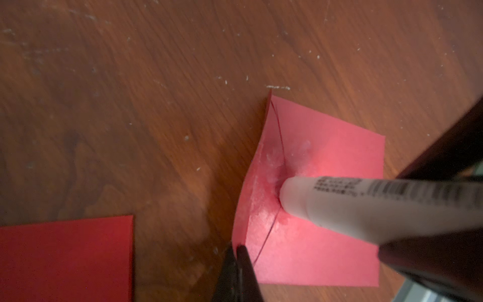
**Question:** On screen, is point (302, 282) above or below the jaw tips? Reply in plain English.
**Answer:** In the image, point (302, 282) is below the jaw tips.

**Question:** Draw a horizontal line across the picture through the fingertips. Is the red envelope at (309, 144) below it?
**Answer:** No.

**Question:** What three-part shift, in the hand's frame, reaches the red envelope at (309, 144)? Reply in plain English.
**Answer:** It needs 49 millimetres right, 42 millimetres up and 45 millimetres forward.

